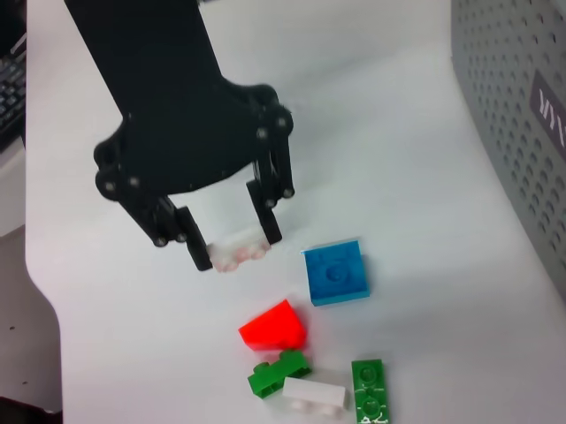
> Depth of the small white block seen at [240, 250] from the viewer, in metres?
Maybe 0.276m.
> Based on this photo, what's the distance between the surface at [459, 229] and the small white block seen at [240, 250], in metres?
approx 0.123m
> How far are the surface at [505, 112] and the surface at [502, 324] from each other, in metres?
They're about 0.105m apart.
